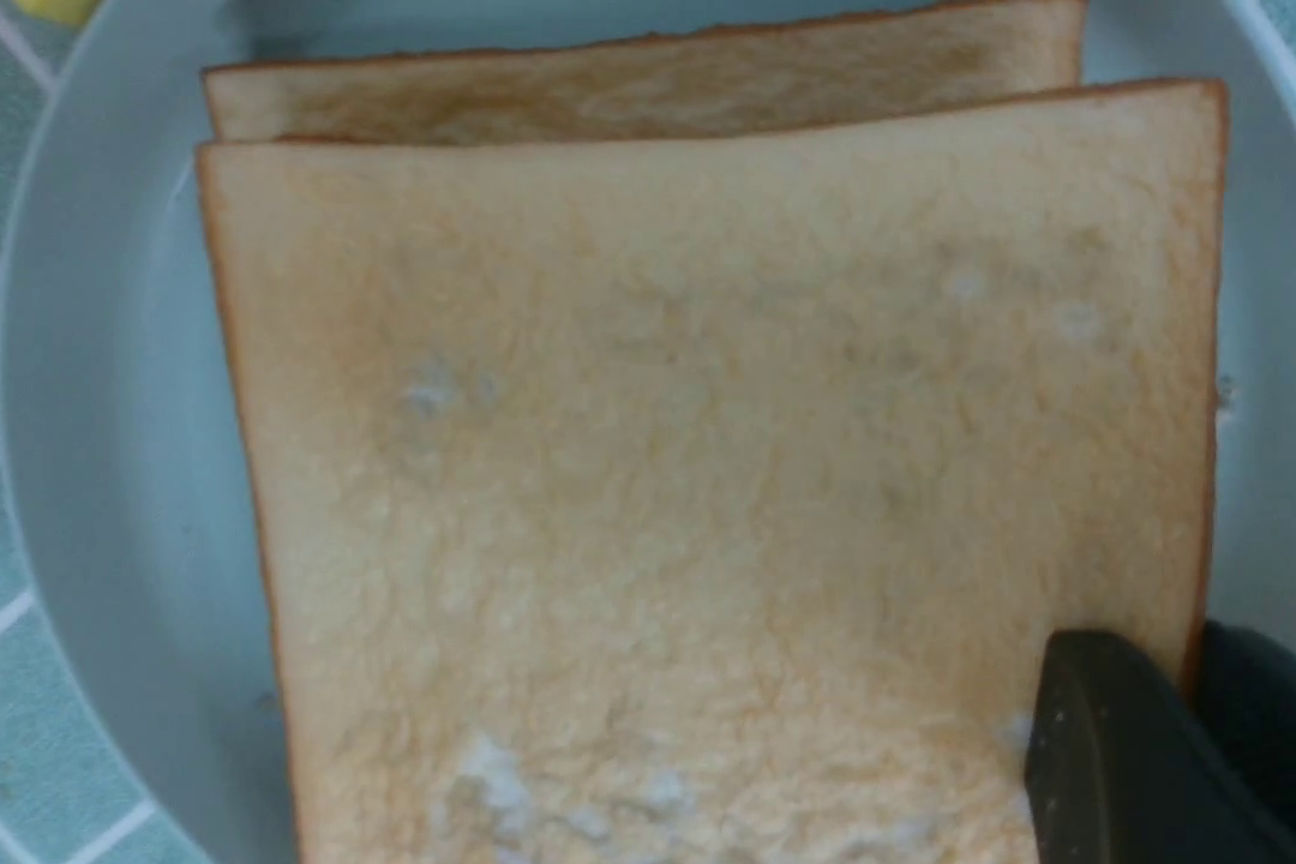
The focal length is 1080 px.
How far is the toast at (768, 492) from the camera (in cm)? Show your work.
True size ≈ 10.2 cm
Endpoints: (259, 526), (1212, 463)
Size in pixels = √((1212 - 259)² + (526 - 463)²) = 955 px
Distance = focal length × true size / size in pixels = 1080 × 10.2 / 955 = 11.5 cm
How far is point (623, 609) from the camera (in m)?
0.12
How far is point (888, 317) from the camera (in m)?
0.11
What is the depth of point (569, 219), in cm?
11.2
